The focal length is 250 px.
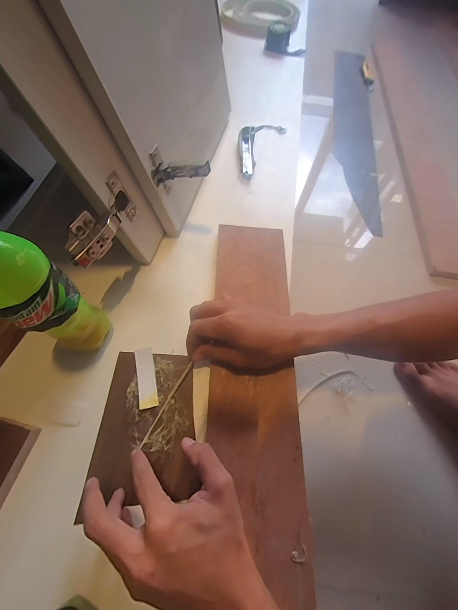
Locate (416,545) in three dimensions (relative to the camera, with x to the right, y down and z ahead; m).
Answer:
(0.277, 0.357, 0.365)

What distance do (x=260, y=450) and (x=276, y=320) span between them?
0.484 ft

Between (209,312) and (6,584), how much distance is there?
378 millimetres

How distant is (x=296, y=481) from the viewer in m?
0.268

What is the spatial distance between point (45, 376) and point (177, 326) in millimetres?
176

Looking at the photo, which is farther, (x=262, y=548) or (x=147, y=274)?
(x=147, y=274)

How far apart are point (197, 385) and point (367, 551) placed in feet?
1.170

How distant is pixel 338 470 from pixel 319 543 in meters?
0.100

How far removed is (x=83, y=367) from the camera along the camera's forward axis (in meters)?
0.324

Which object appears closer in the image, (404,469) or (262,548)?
(262,548)

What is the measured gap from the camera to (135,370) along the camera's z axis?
1.064 ft

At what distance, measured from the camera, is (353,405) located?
1.406 feet

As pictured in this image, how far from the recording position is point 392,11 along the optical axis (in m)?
1.200

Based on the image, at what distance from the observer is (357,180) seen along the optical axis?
0.698 metres

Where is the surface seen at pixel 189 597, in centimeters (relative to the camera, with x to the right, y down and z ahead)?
(-3.0, 22.3, 18.8)

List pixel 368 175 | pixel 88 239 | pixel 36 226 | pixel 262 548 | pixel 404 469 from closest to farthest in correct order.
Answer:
1. pixel 262 548
2. pixel 88 239
3. pixel 404 469
4. pixel 36 226
5. pixel 368 175

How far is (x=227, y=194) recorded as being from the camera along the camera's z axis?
0.470 meters

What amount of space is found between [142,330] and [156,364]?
0.181 feet

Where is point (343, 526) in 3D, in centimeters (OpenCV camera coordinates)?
(17.4, 33.6, 37.3)

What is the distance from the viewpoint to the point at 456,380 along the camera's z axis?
435 mm

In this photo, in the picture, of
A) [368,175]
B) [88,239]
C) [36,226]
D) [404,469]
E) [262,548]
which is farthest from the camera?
[368,175]

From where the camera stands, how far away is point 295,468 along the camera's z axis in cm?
27.2
